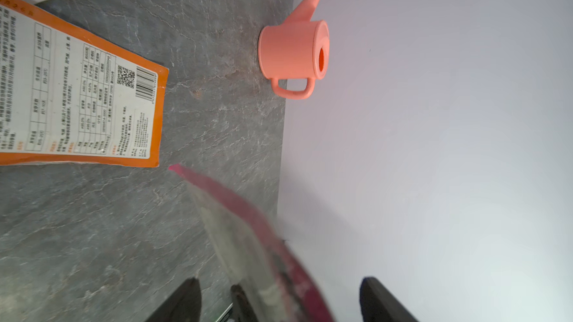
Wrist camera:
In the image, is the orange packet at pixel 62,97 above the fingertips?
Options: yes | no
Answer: yes
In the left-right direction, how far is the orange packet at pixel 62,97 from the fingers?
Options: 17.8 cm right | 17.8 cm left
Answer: 17.8 cm left
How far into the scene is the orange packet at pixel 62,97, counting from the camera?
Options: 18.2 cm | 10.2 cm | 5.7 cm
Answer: 18.2 cm
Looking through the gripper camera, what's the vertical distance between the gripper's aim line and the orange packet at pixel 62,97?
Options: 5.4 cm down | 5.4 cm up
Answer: 5.4 cm up
